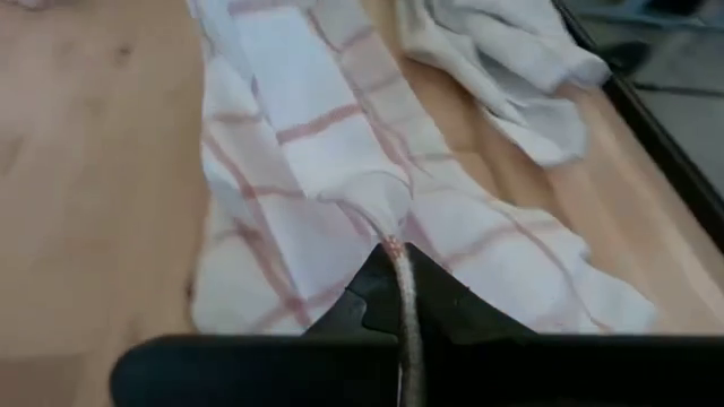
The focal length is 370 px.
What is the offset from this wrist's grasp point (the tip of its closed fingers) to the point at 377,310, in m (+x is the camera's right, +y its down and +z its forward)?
(-0.008, 0.001, -0.043)

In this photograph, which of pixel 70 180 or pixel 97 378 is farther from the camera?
pixel 70 180

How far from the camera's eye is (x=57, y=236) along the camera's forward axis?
236 mm

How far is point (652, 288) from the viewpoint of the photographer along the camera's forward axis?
0.961ft

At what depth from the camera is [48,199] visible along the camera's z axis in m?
0.250

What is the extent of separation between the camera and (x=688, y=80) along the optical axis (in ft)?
6.737

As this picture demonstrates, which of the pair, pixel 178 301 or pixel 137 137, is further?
pixel 137 137

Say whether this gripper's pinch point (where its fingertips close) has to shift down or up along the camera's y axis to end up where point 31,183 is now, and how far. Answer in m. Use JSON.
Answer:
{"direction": "up", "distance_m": 0.033}

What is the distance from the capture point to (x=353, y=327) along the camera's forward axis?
6.0 centimetres

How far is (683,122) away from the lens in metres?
1.805

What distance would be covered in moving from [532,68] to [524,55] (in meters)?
0.016

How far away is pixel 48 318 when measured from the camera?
0.684ft

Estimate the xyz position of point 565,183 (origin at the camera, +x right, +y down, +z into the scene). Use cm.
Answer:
(19.2, -1.9, 34.5)

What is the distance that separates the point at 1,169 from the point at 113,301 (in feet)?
0.458

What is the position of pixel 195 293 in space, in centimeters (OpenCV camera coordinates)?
(-10.5, 5.6, 23.0)

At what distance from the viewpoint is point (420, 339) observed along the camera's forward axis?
0.078m

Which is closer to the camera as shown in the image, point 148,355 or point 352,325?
point 148,355

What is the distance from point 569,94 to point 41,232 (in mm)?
519

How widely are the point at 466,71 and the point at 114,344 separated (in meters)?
0.370

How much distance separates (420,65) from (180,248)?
315 mm

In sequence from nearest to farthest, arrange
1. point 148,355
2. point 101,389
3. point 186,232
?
point 148,355 → point 101,389 → point 186,232

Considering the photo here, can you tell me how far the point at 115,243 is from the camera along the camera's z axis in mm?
241

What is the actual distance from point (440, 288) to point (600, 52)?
1.720ft

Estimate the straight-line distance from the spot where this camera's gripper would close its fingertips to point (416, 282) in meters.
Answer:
0.029

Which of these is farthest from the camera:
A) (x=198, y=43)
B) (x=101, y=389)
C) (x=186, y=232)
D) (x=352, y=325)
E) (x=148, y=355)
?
(x=198, y=43)

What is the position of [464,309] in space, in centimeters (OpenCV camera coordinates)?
(1.9, 1.9, 6.7)

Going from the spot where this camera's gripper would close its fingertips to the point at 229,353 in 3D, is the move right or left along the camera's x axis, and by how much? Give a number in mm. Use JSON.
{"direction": "left", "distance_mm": 23}
